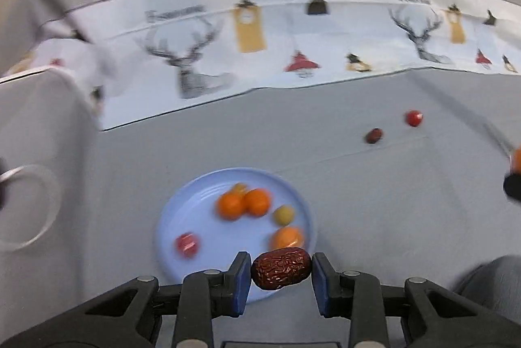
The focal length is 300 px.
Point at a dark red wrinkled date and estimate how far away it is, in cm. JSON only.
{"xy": [281, 268], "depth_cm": 13.9}
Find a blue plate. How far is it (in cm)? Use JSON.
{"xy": [178, 207], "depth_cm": 39.7}
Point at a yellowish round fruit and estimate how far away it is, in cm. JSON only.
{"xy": [283, 215], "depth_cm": 39.5}
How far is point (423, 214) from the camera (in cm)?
41.5
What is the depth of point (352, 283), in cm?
10.0
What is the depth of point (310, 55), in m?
0.649
